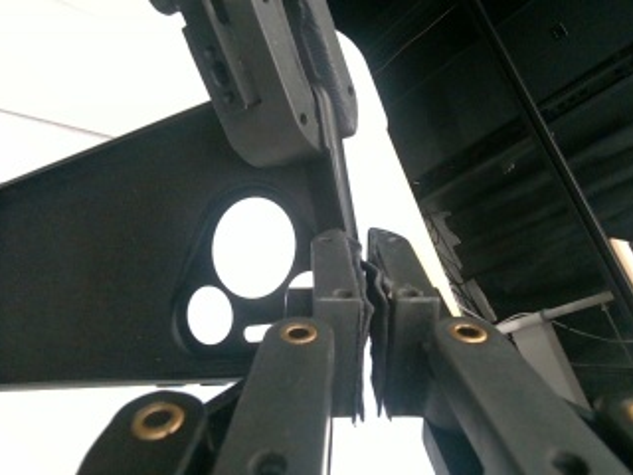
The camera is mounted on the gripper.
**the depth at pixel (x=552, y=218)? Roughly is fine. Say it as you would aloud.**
One hundred eighty-nine centimetres

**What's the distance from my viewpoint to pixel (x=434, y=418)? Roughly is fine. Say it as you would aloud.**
Seven centimetres

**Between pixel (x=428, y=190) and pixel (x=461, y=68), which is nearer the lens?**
Pixel (x=461, y=68)

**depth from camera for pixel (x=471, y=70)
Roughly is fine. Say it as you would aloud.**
One hundred thirty-seven centimetres

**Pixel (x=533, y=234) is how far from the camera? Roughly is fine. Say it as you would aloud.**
One hundred ninety-five centimetres

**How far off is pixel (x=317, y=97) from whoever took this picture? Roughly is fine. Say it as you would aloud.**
Eleven centimetres

